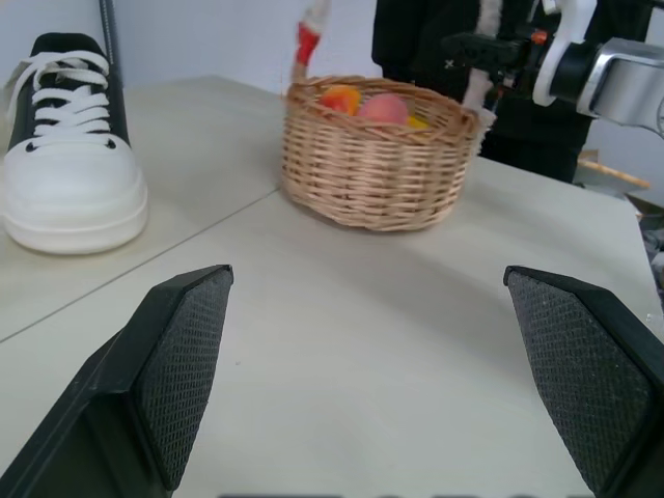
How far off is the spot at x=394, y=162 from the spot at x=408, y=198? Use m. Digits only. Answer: 0.039
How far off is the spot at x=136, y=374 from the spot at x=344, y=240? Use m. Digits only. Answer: 0.314
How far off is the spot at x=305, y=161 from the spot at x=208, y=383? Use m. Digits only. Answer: 0.308
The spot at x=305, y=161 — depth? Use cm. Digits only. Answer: 37.2
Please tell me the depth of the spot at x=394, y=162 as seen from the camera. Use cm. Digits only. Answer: 34.7
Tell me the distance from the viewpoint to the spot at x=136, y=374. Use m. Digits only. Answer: 0.059
